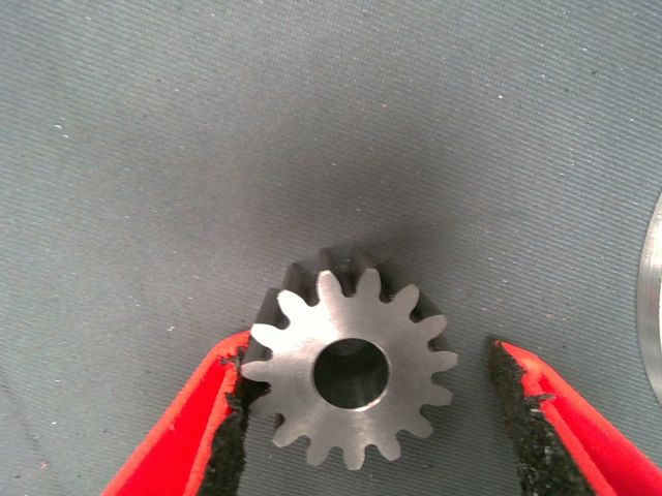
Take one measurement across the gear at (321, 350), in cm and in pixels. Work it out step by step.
True span ≈ 3.6 cm
Opposite edges: (260, 313), (419, 409)
Apparent span = √((419 - 260)² + (409 - 313)²) = 186 px
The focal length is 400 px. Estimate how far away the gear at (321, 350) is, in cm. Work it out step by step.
Depth = focal length × true span / apparent span = 400 × 3.6 / 186 = 7.7 cm
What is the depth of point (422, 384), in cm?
7.5
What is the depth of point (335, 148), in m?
0.092
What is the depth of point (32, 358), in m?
0.096
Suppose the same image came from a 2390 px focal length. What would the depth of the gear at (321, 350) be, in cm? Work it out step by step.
Depth = focal length × true span / apparent span = 2390 × 3.6 / 186 = 46.3 cm
